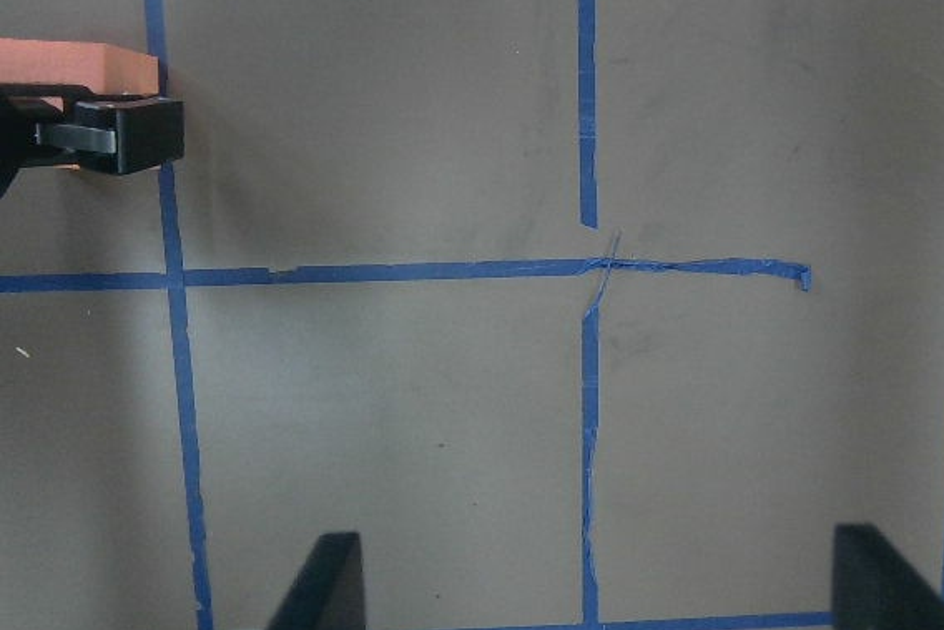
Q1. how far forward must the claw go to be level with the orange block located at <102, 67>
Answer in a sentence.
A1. Depth-wise, along the approach, the orange block located at <102, 67> lies in front of the fingers by 9.0 inches.

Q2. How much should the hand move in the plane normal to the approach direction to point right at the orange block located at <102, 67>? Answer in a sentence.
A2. For a straight-on approach to the orange block located at <102, 67>, shift the end effector 8.9 inches left and 5.2 inches up.

